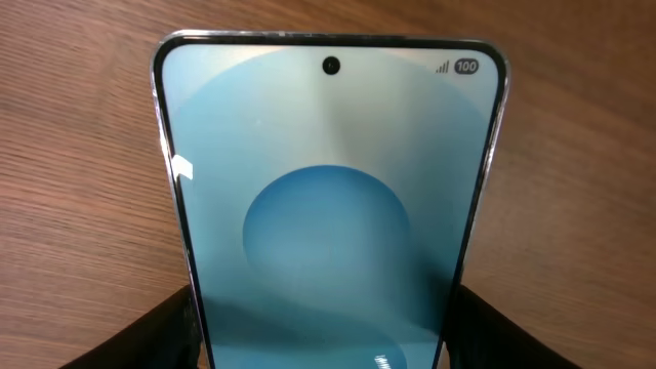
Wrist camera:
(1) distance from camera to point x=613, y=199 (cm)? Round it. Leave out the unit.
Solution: 20
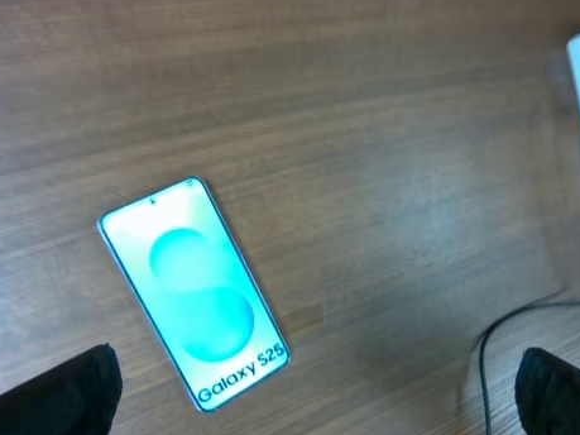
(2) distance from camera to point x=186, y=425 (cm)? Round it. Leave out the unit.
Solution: 27
